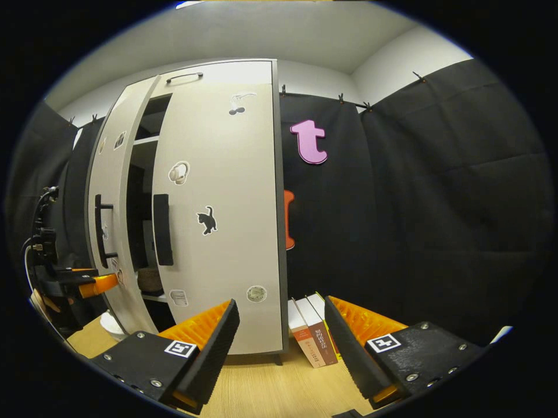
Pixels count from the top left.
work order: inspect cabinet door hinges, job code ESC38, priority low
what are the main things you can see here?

a cabinet with stickers, black curtains, a pink letter t, some books and gripper fingers

Measure the point at pixel 150,280 to the point at 128,232, straight line. Answer in centimetres. Round it. Number only.

29

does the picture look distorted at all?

yes, it has a strong fisheye look with dark rounded edges.

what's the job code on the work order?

ESC38

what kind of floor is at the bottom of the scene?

it's a light wood-look floor.

